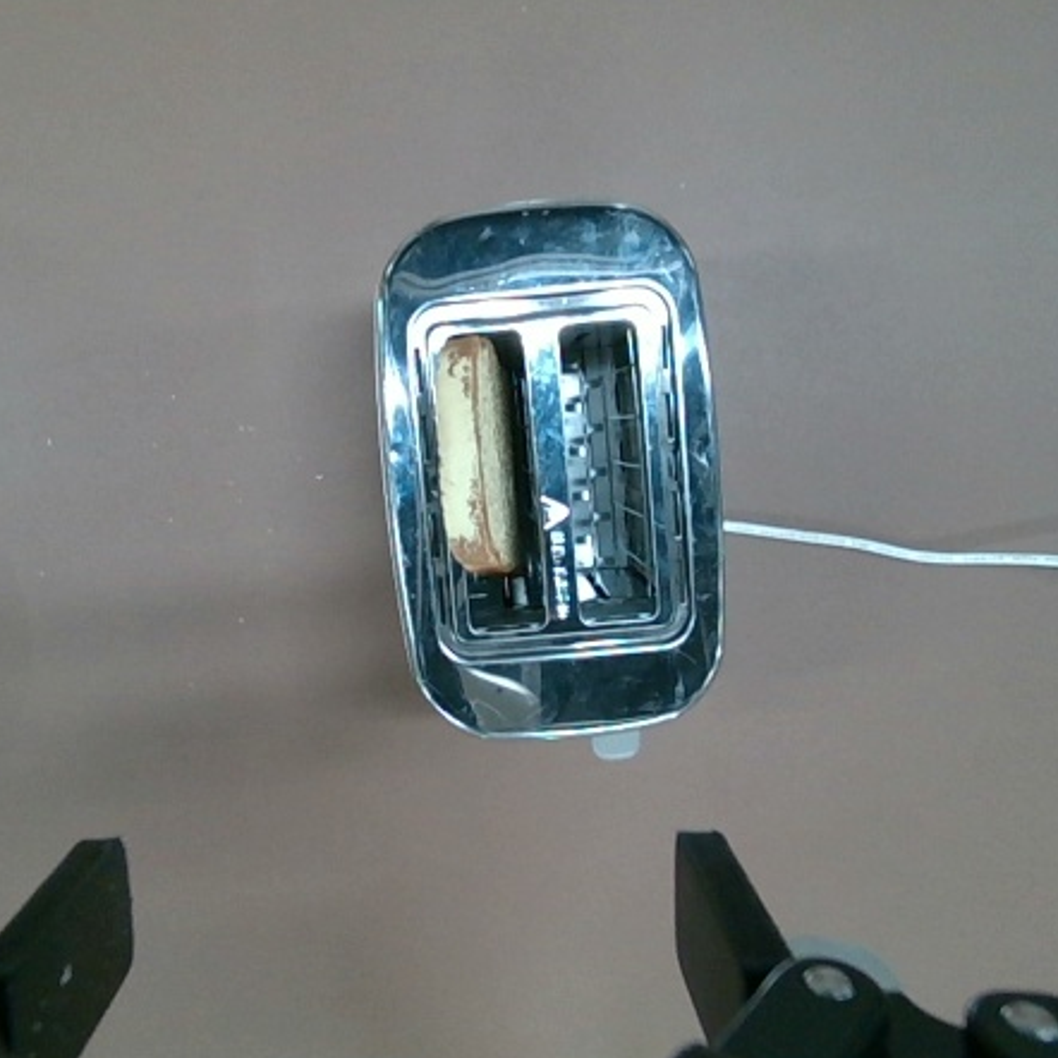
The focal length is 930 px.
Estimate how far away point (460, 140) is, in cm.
59.1
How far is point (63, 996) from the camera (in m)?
0.125
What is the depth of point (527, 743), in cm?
62.6
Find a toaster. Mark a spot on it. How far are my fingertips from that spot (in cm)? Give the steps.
Where the fingertips would meet: pixel (404, 850), depth ≈ 16.4 cm
Toaster: pixel (542, 360), depth ≈ 42.7 cm
Ahead = object depth - fingertip depth = 42.7 - 16.4 = 26.3 cm
Right of the fingertips ≈ 4.6 cm
Down from the fingertips ≈ -13.0 cm
Distance = sqrt(ahead^2 + right^2 + down^2) = sqrt(26.3^2 + 4.6^2 + (-13.0)^2) = 29.7 cm
